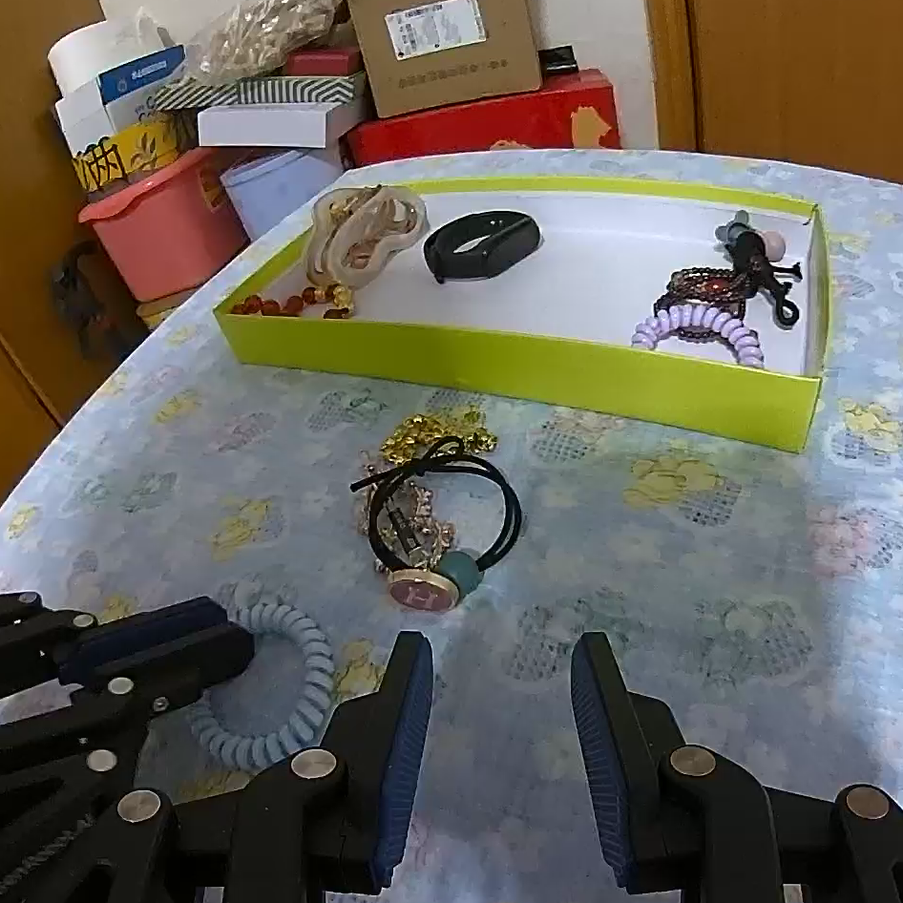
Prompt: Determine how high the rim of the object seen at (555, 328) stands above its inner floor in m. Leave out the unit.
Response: 0.03

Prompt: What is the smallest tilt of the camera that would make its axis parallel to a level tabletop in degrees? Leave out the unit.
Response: 44

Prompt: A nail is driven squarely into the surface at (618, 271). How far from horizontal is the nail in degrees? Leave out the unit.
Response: 90

